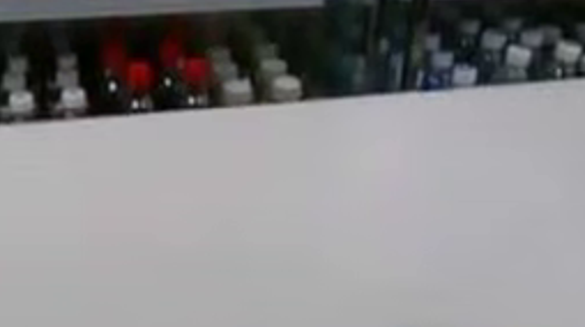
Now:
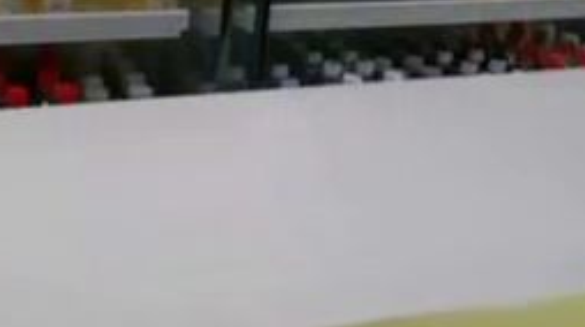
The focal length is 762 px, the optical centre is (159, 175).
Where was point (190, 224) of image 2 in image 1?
[414, 298]
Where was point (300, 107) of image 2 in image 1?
[523, 113]
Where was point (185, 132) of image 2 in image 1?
[379, 150]
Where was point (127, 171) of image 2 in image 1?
[314, 209]
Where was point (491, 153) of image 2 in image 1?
out of view
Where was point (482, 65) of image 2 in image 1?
out of view
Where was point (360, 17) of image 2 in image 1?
out of view
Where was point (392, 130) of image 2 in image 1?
out of view
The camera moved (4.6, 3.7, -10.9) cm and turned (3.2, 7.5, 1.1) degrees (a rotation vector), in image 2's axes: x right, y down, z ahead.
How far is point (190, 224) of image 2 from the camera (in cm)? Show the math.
In image 1: (414, 298)
Lens distortion: small
Corrected for the turn = (414, 298) rotated by (-3.2, -7.5, -1.1) degrees = (312, 333)
Disparity in x = 312 − 190 = 122 px
Pixels from centre = 312 − 159 = 153 px
Depth = (focal length × move right − pixels from centre × move ahead) ÷ disparity = (762 × 4.6 − 153 × (-10.9)) ÷ 122 = (3505.2 − (-1667.7)) ÷ 122 = 5172.9 ÷ 122 = 42.4 cm
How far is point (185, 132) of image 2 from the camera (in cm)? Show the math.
In image 1: (379, 150)
Lens distortion: small
Corrected for the turn = (379, 150) rotated by (-3.2, -7.5, -1.1) degrees = (274, 190)
Disparity in x = 274 − 185 = 89 px
Pixels from centre = 274 − 159 = 115 px
Depth = (focal length × move right − pixels from centre × move ahead) ÷ disparity = (762 × 4.6 − 115 × (-10.9)) ÷ 89 = (3505.2 − (-1253.5)) ÷ 89 = 4758.7 ÷ 89 = 53.5 cm
